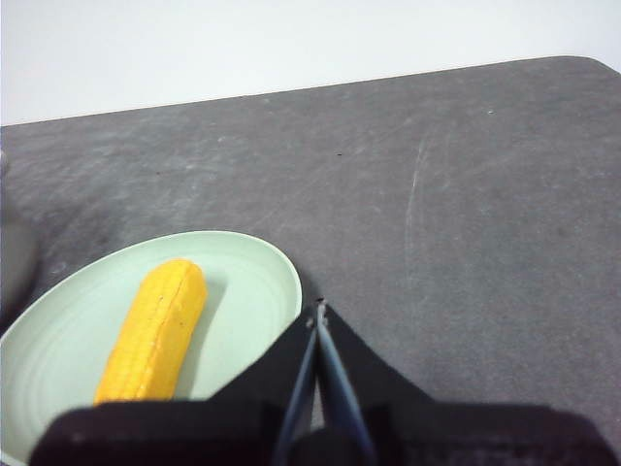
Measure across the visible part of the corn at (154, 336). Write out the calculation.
True size: about 4.1 cm
Edges: (122, 324), (187, 349)
Size in pixels = sqrt((187 - 122)^2 + (349 - 324)^2) = 70 px
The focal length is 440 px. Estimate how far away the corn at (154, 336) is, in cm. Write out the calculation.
Distance = focal length * true size / size in pixels = 440 * 4.1 / 70 = 25.8 cm
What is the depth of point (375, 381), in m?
0.09
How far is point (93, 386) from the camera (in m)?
0.27
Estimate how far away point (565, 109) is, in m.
0.52
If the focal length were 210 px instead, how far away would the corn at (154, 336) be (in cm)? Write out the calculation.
Distance = focal length * true size / size in pixels = 210 * 4.1 / 70 = 12.3 cm
